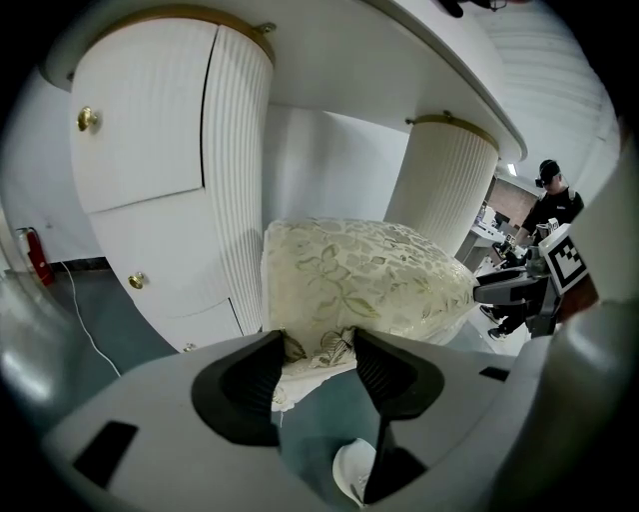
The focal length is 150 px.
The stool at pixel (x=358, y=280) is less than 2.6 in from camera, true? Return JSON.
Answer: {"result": false}
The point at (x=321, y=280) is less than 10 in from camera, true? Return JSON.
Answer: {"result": true}
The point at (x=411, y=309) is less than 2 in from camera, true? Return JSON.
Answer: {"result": false}
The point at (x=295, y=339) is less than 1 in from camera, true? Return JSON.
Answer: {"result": false}
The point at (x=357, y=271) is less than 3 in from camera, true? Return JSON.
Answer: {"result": false}
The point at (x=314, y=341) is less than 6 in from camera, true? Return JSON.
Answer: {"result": true}
